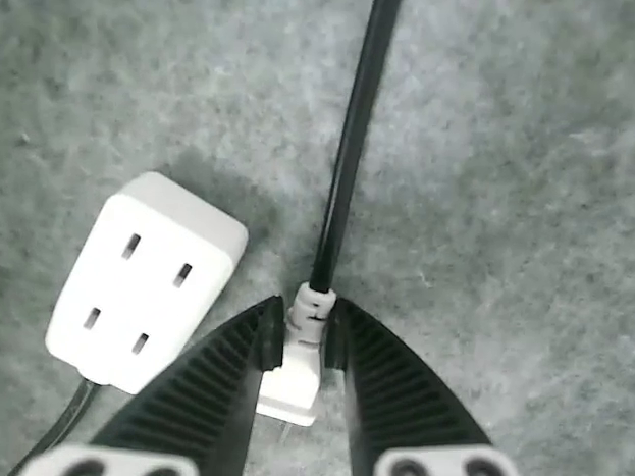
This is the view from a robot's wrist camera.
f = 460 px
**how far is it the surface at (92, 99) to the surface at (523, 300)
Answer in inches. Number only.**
4.6

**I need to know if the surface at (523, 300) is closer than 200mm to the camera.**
Yes.

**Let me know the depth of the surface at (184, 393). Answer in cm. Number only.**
9.0

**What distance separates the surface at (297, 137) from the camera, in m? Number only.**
0.108

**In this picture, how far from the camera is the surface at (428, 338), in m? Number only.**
0.128

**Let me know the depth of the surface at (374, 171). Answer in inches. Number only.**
4.3

